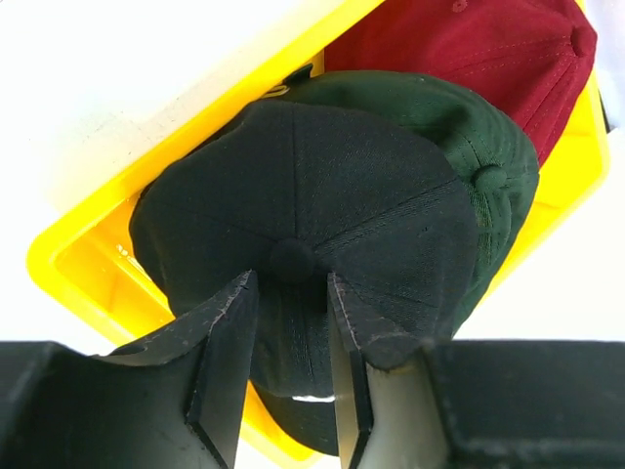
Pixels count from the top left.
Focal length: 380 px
How far does the camera sit from pixel [88, 251]?
[a] 95 centimetres
[b] 36 centimetres
[c] 58 centimetres
[d] 22 centimetres
-> d
Where along the depth axis is pixel [547, 164], counting from the camera?
[a] 60 centimetres
[b] 36 centimetres
-> b
How far is pixel [279, 196] away from pixel [274, 114]?
[a] 2 centimetres
[b] 5 centimetres
[c] 4 centimetres
[d] 8 centimetres
-> c
what is distance of pixel [279, 196] to the camera
[a] 15 centimetres
[b] 30 centimetres
[c] 62 centimetres
[d] 125 centimetres
-> a
Say the depth of pixel [60, 258].
[a] 29 centimetres
[b] 18 centimetres
-> b
Which of these is closer to the viewer: pixel [274, 114] or pixel [600, 172]?
[a] pixel [600, 172]
[b] pixel [274, 114]
-> b
Pixel [600, 172] from pixel [334, 273], distance?
[a] 15 centimetres
[b] 139 centimetres
[c] 32 centimetres
[d] 66 centimetres
-> c
